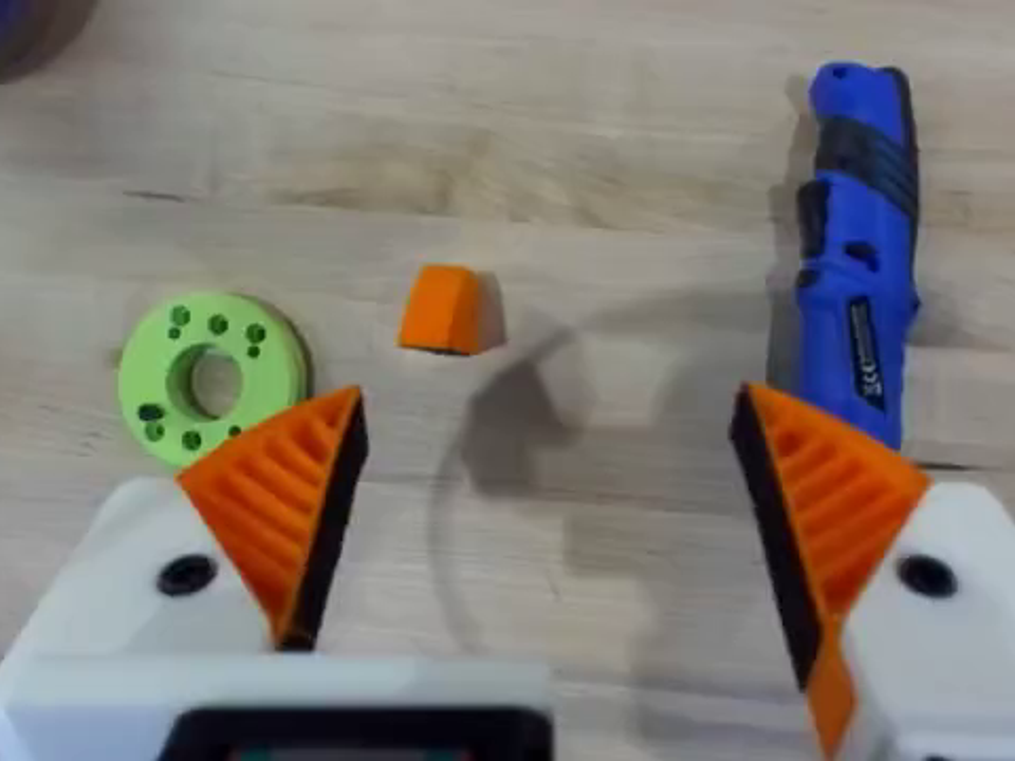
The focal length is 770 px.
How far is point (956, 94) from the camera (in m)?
0.379
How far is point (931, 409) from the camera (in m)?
0.378
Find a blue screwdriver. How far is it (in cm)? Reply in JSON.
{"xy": [859, 197], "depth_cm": 34.4}
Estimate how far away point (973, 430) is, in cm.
37.7
